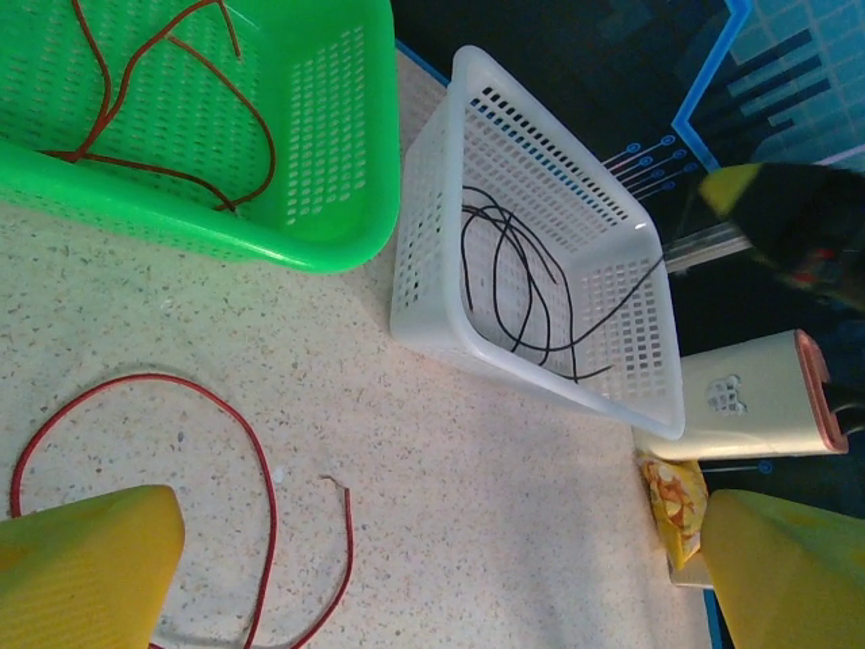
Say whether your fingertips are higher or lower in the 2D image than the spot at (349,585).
higher
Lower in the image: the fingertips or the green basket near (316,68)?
the fingertips
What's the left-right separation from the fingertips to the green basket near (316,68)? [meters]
left 0.090
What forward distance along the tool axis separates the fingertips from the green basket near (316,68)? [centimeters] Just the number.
34.8
